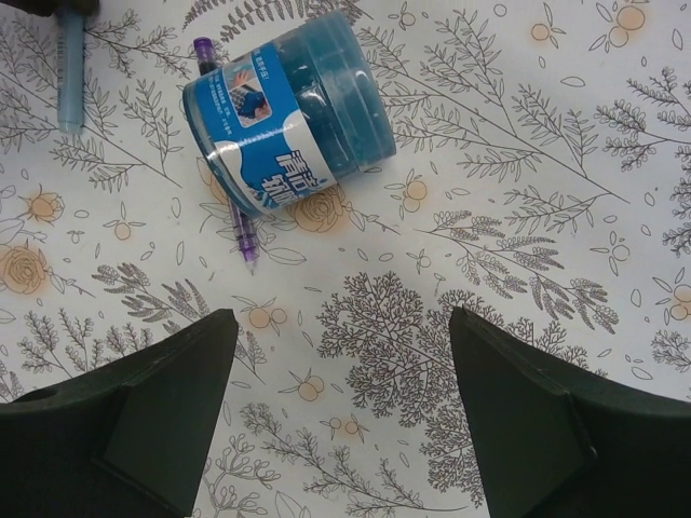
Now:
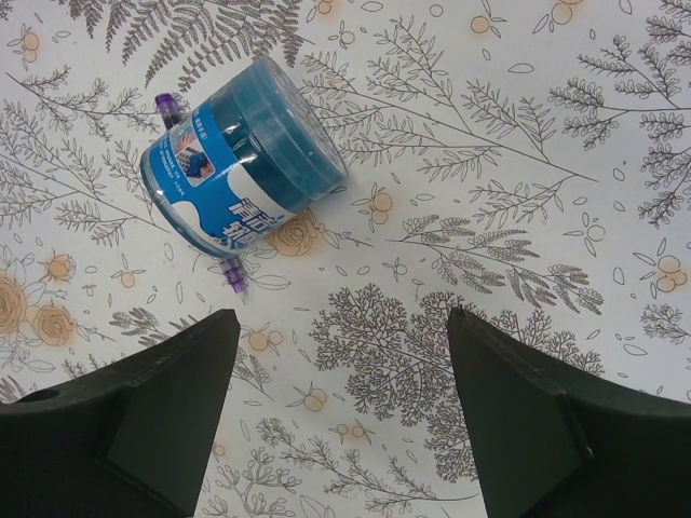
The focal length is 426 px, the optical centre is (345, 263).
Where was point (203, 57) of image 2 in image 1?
[253, 10]
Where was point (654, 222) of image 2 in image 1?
[676, 251]
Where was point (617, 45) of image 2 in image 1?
[664, 76]
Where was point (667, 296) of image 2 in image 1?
[679, 324]
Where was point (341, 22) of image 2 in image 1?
[404, 2]
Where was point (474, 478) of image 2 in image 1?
[465, 489]
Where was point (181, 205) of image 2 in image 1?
[225, 145]
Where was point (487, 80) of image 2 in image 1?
[539, 87]
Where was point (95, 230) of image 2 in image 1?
[95, 171]
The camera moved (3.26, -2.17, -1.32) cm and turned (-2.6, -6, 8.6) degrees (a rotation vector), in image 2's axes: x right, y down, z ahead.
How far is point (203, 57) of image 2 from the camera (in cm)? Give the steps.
In image 1: (253, 10)
Lens distortion: small
Corrected for the turn = (253, 10) rotated by (2.6, 6, -8.6) degrees = (259, 3)
Parallax in x = 259 - 203 = 56 px
Pixels from centre = 259 - 345 = -86 px
Depth = (focal length * move right - pixels from centre * move ahead) / parallax = (426 * 3.26 - (-86) * (-1.32)) / 56 = (1388.76 - 113.52) / 56 = 1275.24 / 56 = 22.8 cm
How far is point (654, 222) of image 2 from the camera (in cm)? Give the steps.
In image 1: (676, 251)
Lens distortion: small
Corrected for the turn = (676, 251) rotated by (2.6, 6, -8.6) degrees = (748, 172)
Parallax in x = 748 - 654 = 94 px
Pixels from centre = 748 - 345 = 403 px
Depth = (focal length * move right - pixels from centre * move ahead) / parallax = (426 * 3.26 - 403 * (-1.32)) / 94 = (1388.76 - (-531.96)) / 94 = 1920.72 / 94 = 20.4 cm
